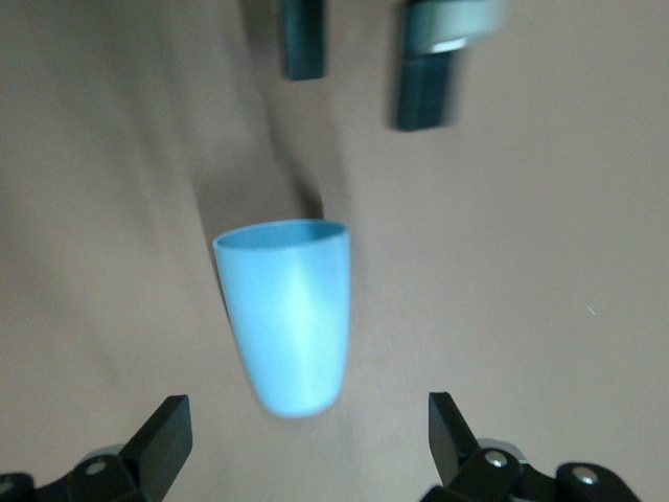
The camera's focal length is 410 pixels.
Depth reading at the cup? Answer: It's about 21.5 centimeters away.
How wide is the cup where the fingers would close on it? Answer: Probably around 7.1 centimeters.
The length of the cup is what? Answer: Approximately 12.3 centimeters.
